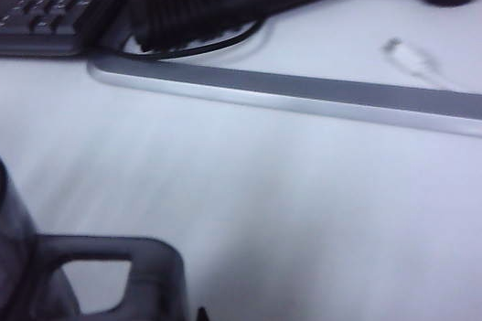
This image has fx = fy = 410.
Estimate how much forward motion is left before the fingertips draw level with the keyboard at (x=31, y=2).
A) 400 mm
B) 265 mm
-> B)
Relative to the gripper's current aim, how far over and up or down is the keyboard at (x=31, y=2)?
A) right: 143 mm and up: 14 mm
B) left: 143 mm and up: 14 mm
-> B)
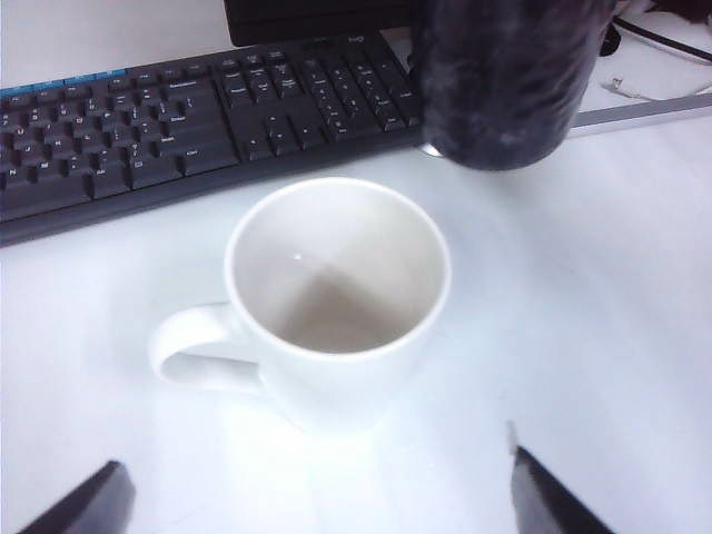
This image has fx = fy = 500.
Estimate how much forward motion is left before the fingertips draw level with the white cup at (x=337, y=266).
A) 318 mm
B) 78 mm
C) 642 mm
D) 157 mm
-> D)
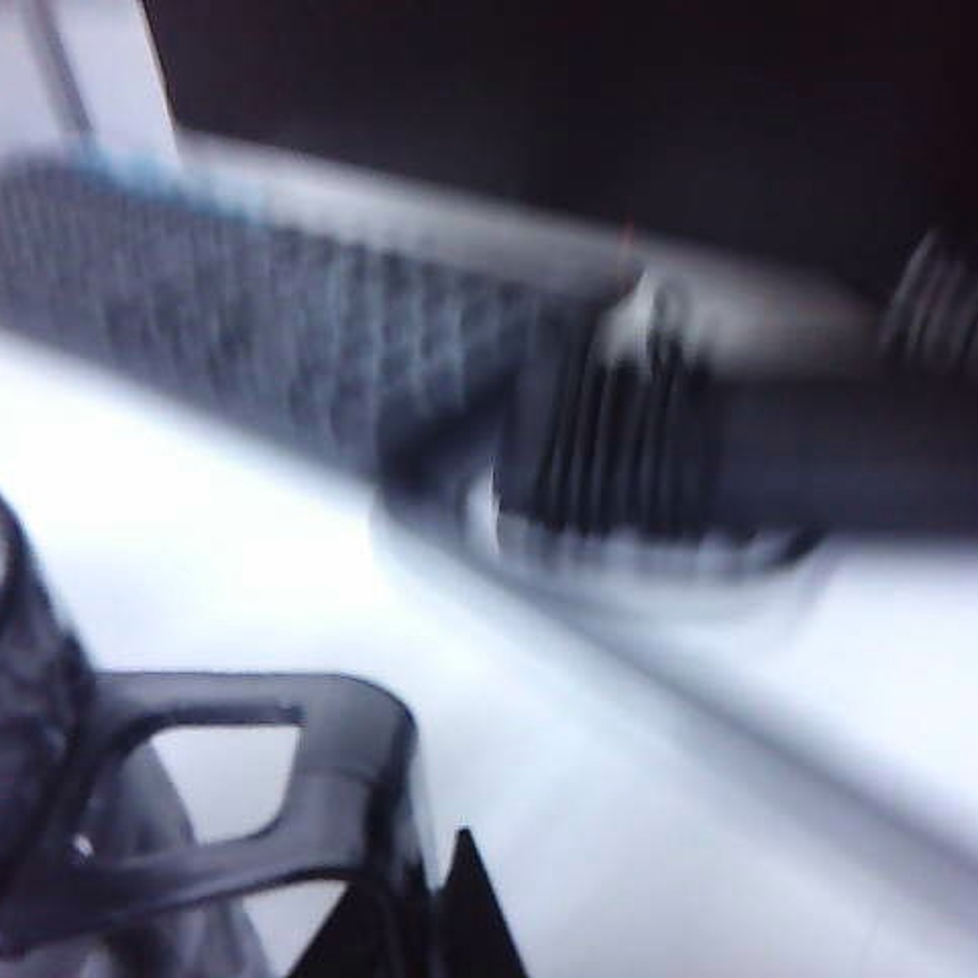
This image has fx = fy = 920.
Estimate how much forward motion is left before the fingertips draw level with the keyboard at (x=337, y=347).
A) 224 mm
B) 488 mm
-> A)
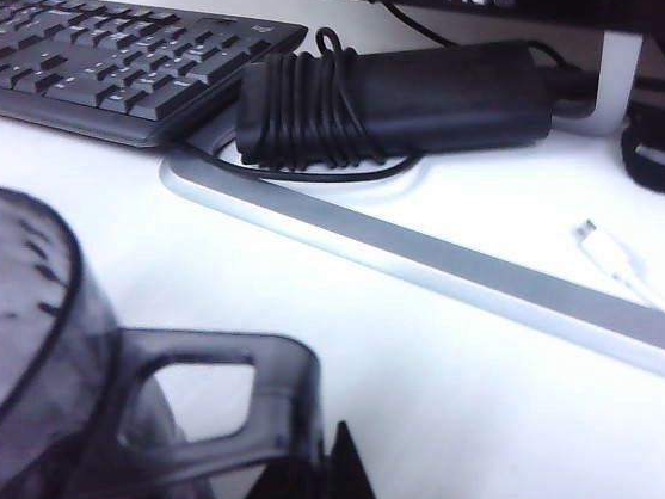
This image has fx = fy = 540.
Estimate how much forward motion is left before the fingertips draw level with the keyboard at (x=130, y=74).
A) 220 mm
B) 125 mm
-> A)
